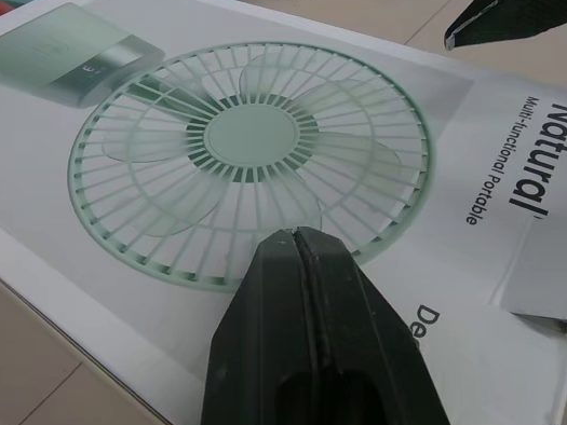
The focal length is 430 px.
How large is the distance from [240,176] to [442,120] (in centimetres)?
6.6

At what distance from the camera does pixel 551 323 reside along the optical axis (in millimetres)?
92

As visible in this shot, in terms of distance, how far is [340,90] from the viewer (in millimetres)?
146

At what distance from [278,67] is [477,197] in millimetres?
84

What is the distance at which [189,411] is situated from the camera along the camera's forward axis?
80mm

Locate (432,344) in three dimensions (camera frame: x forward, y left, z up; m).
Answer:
(0.089, -0.031, -0.028)

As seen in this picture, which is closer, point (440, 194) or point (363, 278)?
point (363, 278)

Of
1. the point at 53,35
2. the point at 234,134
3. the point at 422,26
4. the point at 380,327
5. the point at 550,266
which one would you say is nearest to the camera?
the point at 380,327

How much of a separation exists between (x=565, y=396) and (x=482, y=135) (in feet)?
0.250

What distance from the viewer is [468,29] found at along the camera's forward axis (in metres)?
0.127

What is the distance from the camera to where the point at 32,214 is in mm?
114

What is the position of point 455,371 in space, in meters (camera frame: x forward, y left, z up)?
(0.085, -0.034, -0.032)

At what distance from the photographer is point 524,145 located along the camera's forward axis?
127mm

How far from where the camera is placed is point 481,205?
0.113m

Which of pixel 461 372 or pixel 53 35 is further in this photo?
pixel 53 35

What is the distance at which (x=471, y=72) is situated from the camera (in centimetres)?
15.0

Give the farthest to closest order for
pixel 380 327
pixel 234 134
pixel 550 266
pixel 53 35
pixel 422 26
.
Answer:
pixel 422 26 → pixel 53 35 → pixel 234 134 → pixel 550 266 → pixel 380 327

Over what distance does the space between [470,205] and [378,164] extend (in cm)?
2.7

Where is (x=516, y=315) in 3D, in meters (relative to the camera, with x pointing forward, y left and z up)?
(0.093, -0.051, -0.023)

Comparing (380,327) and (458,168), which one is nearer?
(380,327)

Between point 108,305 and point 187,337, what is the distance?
21mm

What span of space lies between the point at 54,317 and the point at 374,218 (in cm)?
8.0

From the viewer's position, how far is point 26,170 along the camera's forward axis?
0.125 m
